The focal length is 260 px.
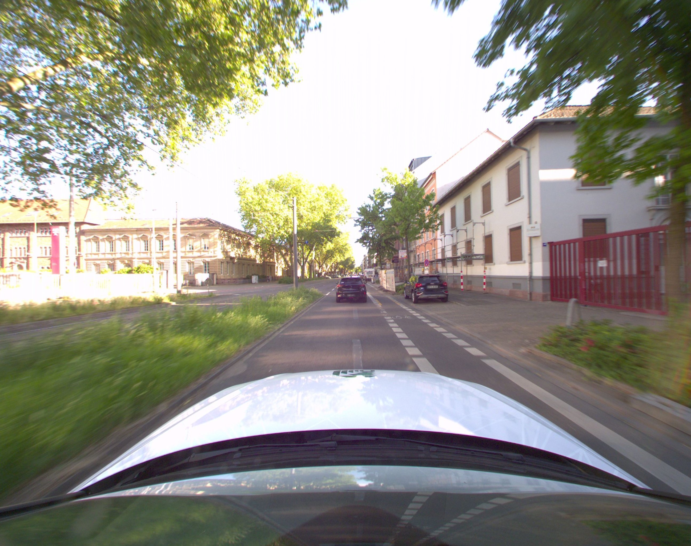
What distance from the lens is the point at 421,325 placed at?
778 centimetres

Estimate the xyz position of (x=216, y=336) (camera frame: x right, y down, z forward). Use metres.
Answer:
(-2.83, 1.35, 5.45)

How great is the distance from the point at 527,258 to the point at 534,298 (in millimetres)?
1974

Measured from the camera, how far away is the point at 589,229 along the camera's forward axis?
38.3 ft

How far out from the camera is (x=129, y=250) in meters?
45.6

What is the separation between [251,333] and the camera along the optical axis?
5.97 metres

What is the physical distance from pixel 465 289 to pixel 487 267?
10.5 ft

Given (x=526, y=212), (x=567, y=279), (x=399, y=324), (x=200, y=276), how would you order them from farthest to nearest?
(x=200, y=276) → (x=526, y=212) → (x=567, y=279) → (x=399, y=324)

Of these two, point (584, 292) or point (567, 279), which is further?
point (567, 279)

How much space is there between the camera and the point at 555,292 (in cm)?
1143

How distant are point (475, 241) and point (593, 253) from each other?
8755 millimetres

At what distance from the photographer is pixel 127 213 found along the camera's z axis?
1568 centimetres

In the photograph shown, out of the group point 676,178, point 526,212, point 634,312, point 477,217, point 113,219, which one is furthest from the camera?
point 113,219

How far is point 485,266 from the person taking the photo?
659 inches

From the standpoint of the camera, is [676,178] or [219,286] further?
[219,286]

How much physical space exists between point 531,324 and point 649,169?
4857mm

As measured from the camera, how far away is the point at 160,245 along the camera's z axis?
45.7m

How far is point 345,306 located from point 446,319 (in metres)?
5.03

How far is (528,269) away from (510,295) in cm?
196

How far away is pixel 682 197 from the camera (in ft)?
10.0

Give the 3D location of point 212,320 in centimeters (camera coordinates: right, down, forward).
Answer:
(-357, 125, 673)

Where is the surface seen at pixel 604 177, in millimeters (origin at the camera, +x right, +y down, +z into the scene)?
(4269, -1552, 4336)

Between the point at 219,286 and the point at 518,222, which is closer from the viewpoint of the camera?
the point at 518,222
